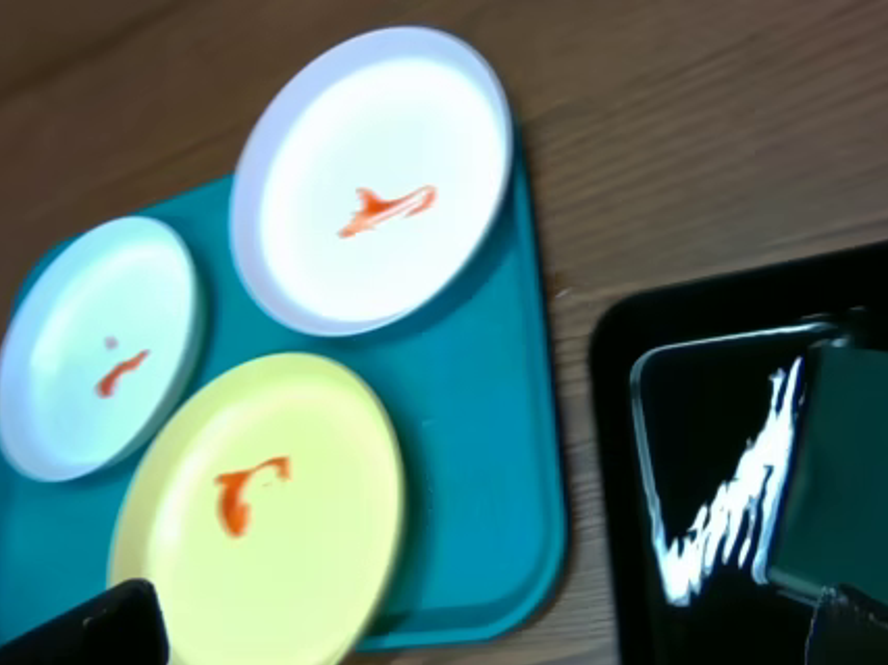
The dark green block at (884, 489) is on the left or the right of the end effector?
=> right
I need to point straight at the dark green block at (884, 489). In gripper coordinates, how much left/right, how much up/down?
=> right by 14.0 centimetres and down by 6.4 centimetres
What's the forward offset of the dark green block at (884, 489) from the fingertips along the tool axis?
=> 12.6 centimetres
